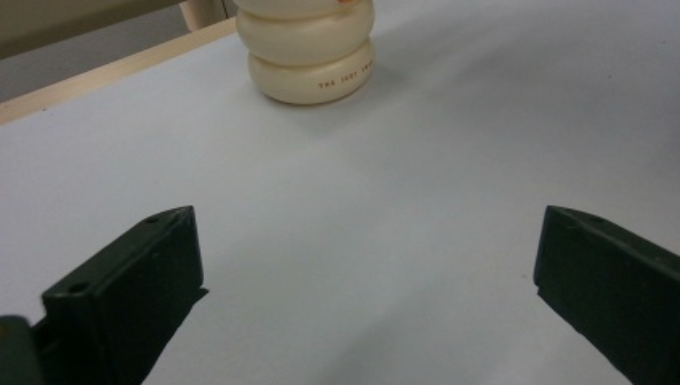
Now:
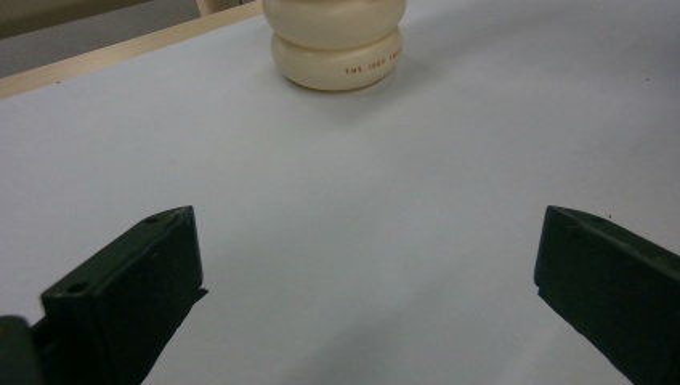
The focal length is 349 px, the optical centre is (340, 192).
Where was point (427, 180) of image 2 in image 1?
[400, 186]
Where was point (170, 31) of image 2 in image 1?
[153, 52]
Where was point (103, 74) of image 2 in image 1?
[87, 99]
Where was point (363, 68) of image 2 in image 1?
[336, 81]
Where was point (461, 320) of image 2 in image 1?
[432, 316]
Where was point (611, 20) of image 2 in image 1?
[574, 21]
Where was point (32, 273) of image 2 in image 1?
[25, 297]
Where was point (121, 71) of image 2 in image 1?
[105, 95]
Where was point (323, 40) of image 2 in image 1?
[295, 58]
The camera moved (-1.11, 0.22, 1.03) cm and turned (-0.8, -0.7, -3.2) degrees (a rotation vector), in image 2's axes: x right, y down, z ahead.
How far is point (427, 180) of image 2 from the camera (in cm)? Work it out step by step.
In image 1: (400, 186)
Lens distortion: small
Without the rotation = (400, 186) rotated by (0.8, 0.7, 3.2) degrees = (405, 185)
Parallax in x = 405 − 427 = -22 px
Pixels from centre = 405 − 340 = 65 px
Depth = (focal length × move right − pixels from centre × move ahead) / parallax = (349 × (-1.11) − 65 × 1.03) / (-22) = (-387.39 − 66.95) / (-22) = -454.34 / (-22) = 20.7 cm
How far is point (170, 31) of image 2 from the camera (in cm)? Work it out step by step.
In image 1: (153, 52)
Lens distortion: small
Without the rotation = (153, 52) rotated by (0.8, 0.7, 3.2) degrees = (166, 37)
Parallax in y = 37 − 31 = 6 px, too small to triangulate
Depth by eye ≈ 40.2 cm
